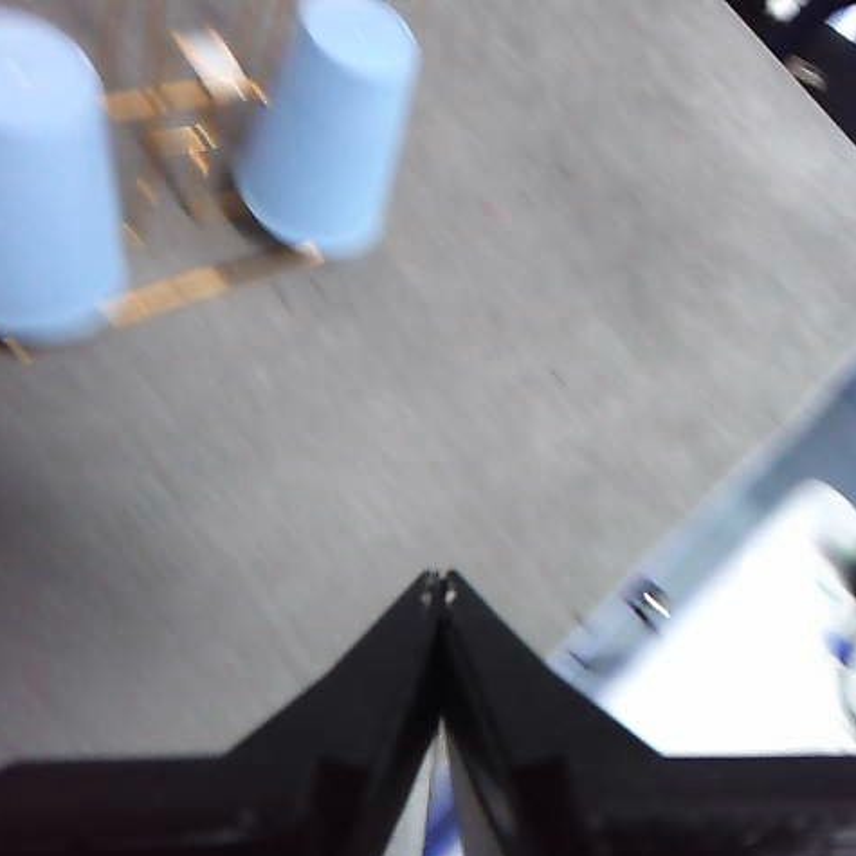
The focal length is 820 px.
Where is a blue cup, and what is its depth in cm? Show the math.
Location: (314, 170)
Endpoints: (263, 108), (401, 140)
Apparent size = √((401 - 263)² + (140 - 108)²) = 142 px
Actual size ≈ 7.4 cm
Distance from the camera = focal length · actual size / apparent size = 820 · 7.4 / 142 = 42.7 cm
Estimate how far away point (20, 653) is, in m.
0.359
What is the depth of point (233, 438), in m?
0.441
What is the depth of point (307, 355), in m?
0.482
